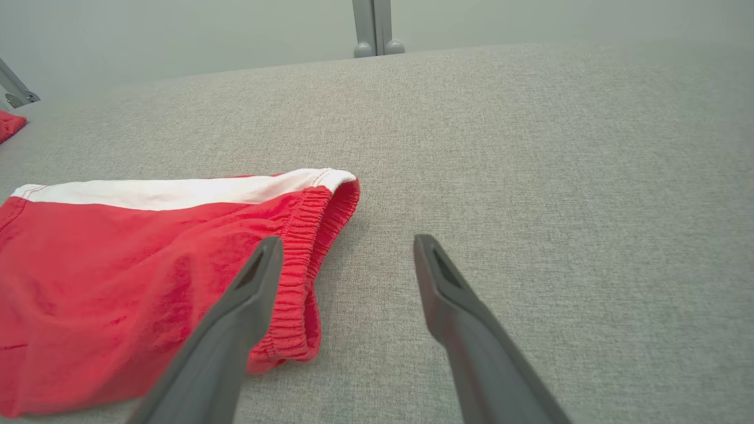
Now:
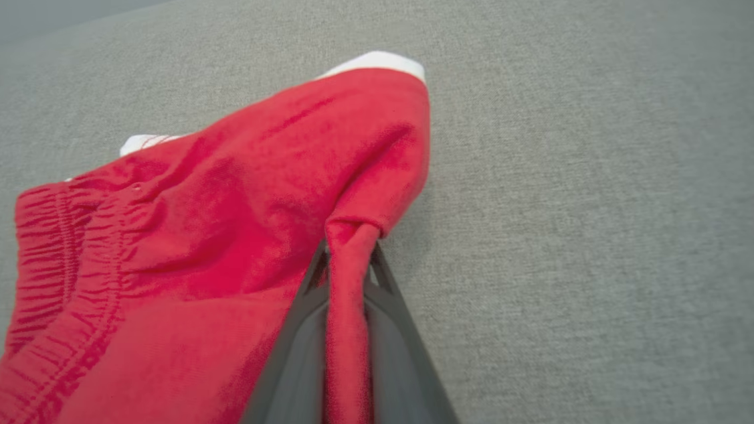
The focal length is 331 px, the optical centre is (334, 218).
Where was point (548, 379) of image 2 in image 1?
[535, 326]
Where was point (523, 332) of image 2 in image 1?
[521, 297]
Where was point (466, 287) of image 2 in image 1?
[485, 266]
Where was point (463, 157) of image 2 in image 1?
[490, 189]
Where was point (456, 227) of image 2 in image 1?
[482, 231]
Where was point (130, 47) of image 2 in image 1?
[256, 96]
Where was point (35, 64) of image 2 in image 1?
[184, 99]
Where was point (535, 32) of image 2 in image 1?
[551, 114]
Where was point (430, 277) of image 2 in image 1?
[461, 258]
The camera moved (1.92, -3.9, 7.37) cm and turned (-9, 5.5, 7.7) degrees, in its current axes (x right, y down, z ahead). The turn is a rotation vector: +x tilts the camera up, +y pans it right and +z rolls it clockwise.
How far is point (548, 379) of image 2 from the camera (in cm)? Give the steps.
Same point in image 1: (535, 326)
Lens distortion: small
With the camera's turn undone = (535, 326) rotated by (9, -5.5, -7.7) degrees = (497, 244)
Parallax in y = 244 − 379 = -135 px
Pixels from centre = 244 − 218 = 26 px
Depth = (focal length × move down − pixels from centre × move ahead) ÷ parallax = (331 × (-3.9) − 26 × 7.37) ÷ (-135) = (-1290.9 − 191.62) ÷ (-135) = -1482.52 ÷ (-135) = 11.0 cm
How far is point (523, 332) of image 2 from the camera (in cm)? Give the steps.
Same point in image 1: (521, 297)
Lens distortion: small
With the camera's turn undone = (521, 297) rotated by (9, -5.5, -7.7) degrees = (483, 219)
Parallax in y = 219 − 332 = -113 px
Pixels from centre = 219 − 218 = 1 px
Depth = (focal length × move down − pixels from centre × move ahead) ÷ parallax = (331 × (-3.9) − 1 × 7.37) ÷ (-113) = (-1290.9 − 7.37) ÷ (-113) = -1298.27 ÷ (-113) = 11.5 cm
